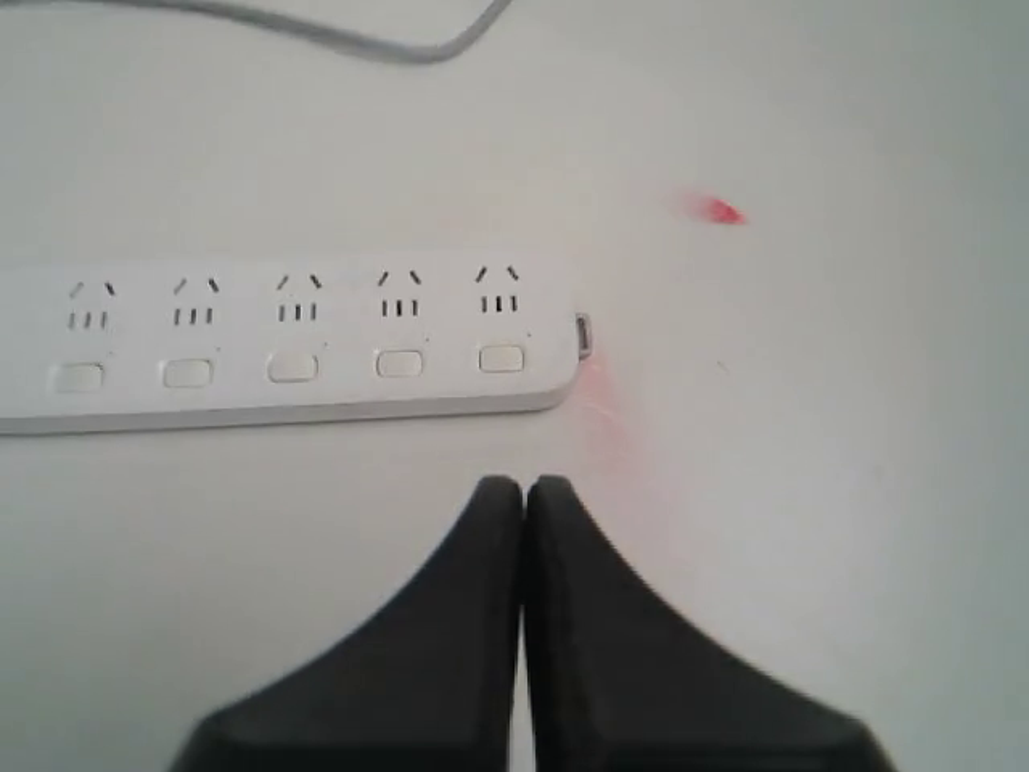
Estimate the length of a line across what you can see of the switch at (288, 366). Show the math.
Physical size ≈ 2.0 cm
Edge pixels: (267, 366), (317, 366)
Apparent size = 317 - 267 = 50 px
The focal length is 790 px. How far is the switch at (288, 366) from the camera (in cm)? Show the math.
Depth = focal length · physical size / apparent size = 790 · 2.0 / 50 = 31.6 cm
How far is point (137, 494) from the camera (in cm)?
31.3
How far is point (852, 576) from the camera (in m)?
0.317
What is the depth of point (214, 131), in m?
0.387
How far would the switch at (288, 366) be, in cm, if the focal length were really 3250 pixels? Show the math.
Depth = focal length · physical size / apparent size = 3250 · 2.0 / 50 = 130.0 cm
